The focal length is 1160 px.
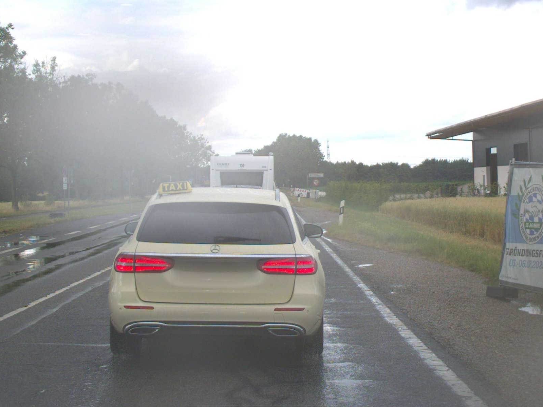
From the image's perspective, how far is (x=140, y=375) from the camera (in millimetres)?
9043

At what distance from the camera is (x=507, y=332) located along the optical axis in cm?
1249

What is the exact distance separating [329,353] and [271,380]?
49cm

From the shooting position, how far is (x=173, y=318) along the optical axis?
29.2 ft

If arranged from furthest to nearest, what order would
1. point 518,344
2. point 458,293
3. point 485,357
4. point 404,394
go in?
point 458,293 → point 518,344 → point 485,357 → point 404,394

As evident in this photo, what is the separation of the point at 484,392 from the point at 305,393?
135cm

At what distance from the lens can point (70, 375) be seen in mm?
8983

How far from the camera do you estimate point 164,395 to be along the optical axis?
8.76 metres

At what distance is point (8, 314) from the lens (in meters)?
13.7

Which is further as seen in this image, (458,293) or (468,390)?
(458,293)

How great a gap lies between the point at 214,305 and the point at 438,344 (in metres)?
3.15

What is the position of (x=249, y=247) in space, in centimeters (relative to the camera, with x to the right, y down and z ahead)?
(-17, 34, 899)

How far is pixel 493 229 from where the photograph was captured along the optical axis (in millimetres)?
36328

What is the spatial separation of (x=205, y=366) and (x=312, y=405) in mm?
931

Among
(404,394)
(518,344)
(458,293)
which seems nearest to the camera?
(404,394)

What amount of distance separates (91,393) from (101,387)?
13.4 inches

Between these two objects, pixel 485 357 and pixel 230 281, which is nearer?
pixel 230 281

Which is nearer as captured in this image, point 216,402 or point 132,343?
point 216,402

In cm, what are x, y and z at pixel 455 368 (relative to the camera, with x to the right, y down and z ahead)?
(153, 136, 964)

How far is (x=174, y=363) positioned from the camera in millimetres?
8959

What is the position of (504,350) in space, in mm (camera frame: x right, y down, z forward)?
(2245, 1408, 11228)

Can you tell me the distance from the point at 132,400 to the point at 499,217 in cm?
2753

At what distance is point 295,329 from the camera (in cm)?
894
